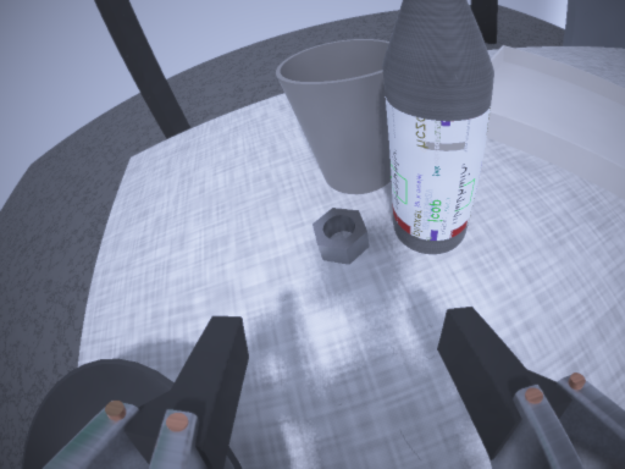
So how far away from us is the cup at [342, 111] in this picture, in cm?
16.6
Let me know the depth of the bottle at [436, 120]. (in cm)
11.3
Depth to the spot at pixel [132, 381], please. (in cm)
13.0
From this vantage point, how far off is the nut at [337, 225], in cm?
20.7
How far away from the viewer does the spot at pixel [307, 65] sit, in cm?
20.7
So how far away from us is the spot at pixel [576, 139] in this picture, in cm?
21.4
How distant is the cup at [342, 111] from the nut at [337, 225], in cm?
7.7
